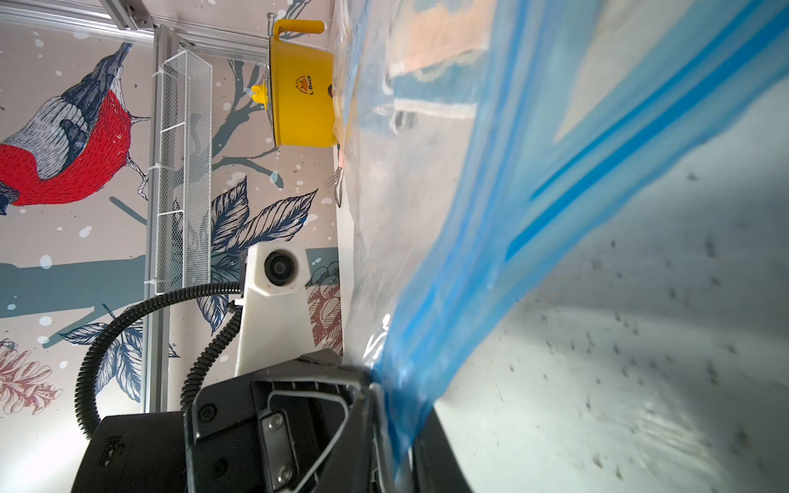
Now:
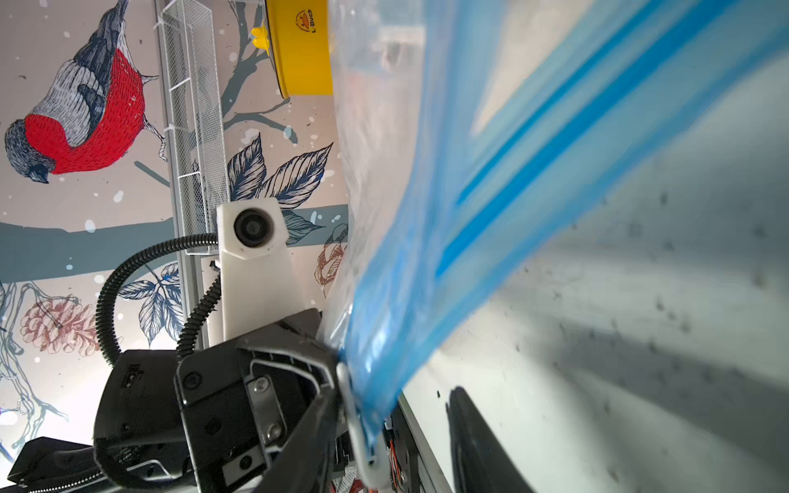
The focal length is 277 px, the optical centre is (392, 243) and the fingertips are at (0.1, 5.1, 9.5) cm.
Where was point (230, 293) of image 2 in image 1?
[248, 330]
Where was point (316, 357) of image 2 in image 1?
[346, 377]
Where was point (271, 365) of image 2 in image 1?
[292, 394]
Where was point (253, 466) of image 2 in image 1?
out of view
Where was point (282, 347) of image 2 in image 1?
[307, 374]
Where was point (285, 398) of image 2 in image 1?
[298, 437]
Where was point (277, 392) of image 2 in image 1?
[292, 430]
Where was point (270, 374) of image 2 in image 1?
[286, 409]
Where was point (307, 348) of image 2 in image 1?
[335, 371]
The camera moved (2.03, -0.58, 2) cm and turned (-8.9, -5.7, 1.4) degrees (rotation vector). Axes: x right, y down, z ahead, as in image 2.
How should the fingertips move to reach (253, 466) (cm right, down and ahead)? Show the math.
Same point in image 1: out of view, so can't triangulate
Estimated depth ≈ 14.2 cm
Right of the camera ≈ -7.1 cm
Down from the camera ≈ 10.7 cm
Offset = (right, down, depth) - fingertips = (-7.1, 10.7, 14.2) - (0.1, 5.1, 9.5) = (-7.2, 5.6, 4.7) cm
Between the fingers? no
